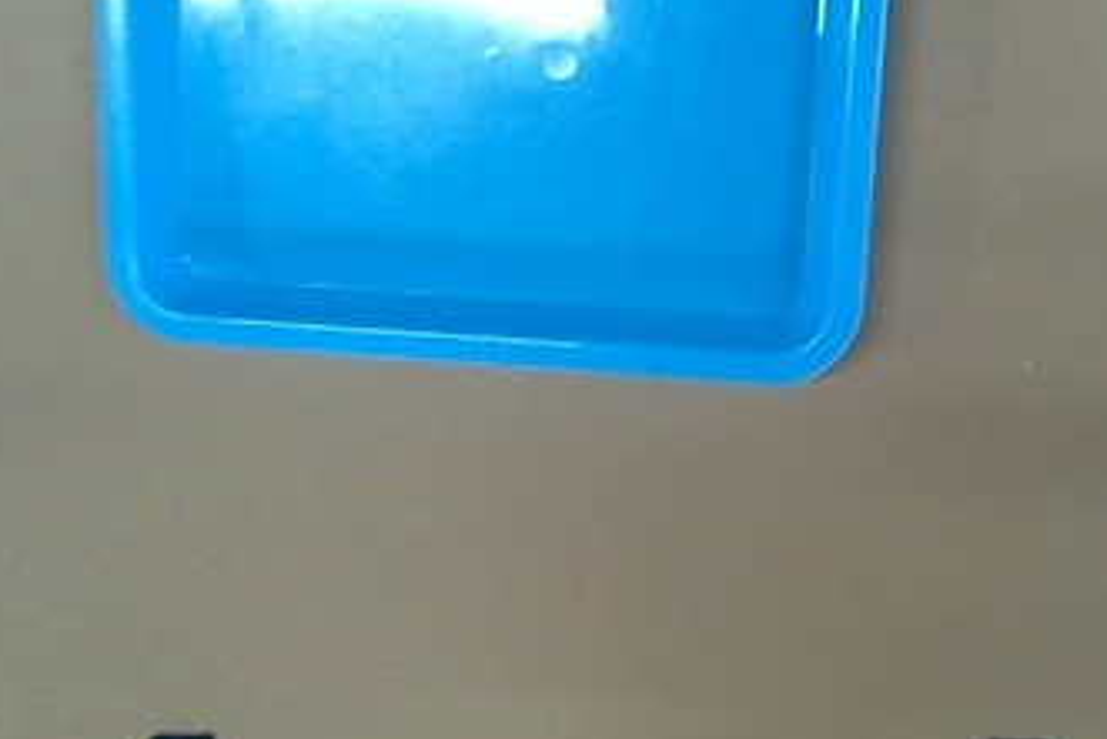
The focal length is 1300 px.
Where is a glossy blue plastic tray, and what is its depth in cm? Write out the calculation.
Location: (496, 15)
Endpoints: (102, 18), (880, 63)
Size in the image = sqrt((880 - 102)^2 + (63 - 18)^2) = 779 px
Real size: about 33.3 cm
Distance from the camera = focal length * real size / size in the image = 1300 * 33.3 / 779 = 55.6 cm
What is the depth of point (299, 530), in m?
0.620
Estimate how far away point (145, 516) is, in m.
0.624
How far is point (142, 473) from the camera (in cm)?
61.9
